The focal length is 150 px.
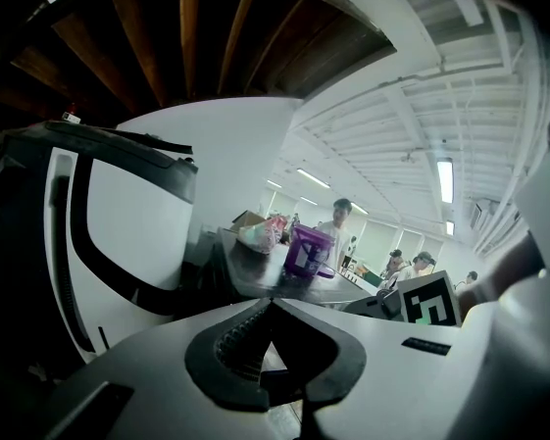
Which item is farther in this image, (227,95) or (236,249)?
(227,95)

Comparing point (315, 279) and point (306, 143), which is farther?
point (306, 143)

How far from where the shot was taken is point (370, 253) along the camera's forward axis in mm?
4788

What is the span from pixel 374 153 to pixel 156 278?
10.321ft

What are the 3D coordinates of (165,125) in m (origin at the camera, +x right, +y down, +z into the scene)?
(-1.048, -0.925, 1.097)

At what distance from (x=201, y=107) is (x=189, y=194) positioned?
143.4 cm

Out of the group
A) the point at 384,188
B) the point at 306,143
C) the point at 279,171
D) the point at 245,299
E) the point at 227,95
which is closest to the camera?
the point at 245,299

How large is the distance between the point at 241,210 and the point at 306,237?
132.3cm

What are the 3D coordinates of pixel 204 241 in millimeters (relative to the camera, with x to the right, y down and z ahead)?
(-582, 176, 1143)

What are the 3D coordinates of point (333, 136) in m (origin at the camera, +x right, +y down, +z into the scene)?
(1.033, -1.462, 2.336)

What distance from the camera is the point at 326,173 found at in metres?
4.040

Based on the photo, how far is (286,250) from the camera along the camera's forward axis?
80.7 cm

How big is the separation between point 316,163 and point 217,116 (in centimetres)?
287.3

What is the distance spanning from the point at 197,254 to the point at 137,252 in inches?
39.01

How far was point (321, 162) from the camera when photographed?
11.373ft

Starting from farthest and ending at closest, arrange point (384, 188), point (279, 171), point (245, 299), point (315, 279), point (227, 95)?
1. point (279, 171)
2. point (384, 188)
3. point (227, 95)
4. point (315, 279)
5. point (245, 299)

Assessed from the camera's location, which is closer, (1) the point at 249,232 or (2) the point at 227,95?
(1) the point at 249,232

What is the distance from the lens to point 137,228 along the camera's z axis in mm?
266

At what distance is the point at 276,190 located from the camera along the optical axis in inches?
211.33

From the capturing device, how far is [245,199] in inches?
67.23

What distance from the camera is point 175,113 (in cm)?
110.6

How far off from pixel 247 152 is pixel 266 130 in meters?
0.359

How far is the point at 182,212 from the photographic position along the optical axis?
0.364 m
